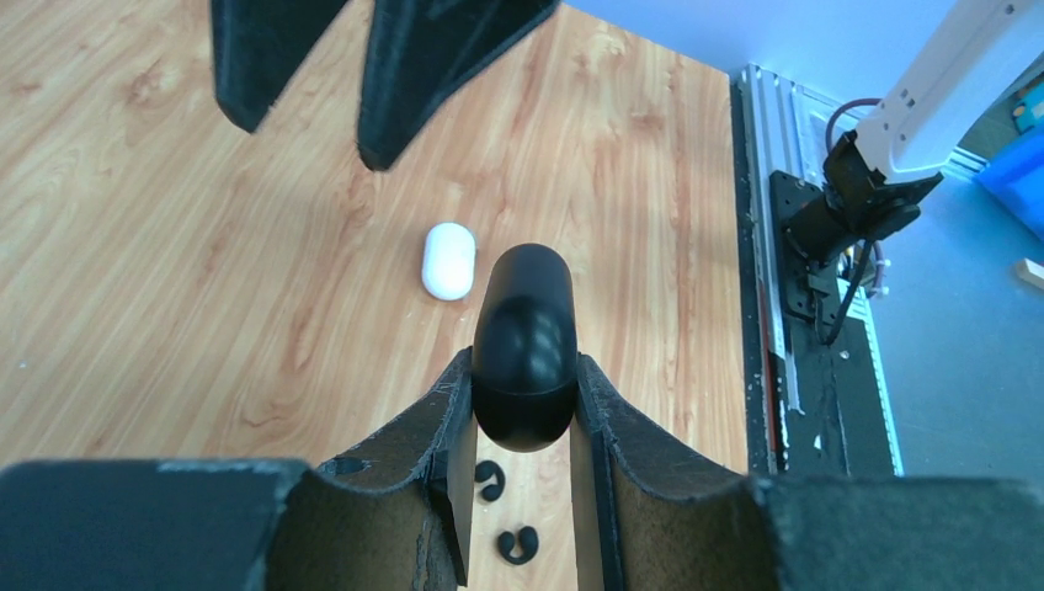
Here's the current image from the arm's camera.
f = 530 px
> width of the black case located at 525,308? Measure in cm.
2.4
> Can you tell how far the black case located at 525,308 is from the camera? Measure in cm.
12.3
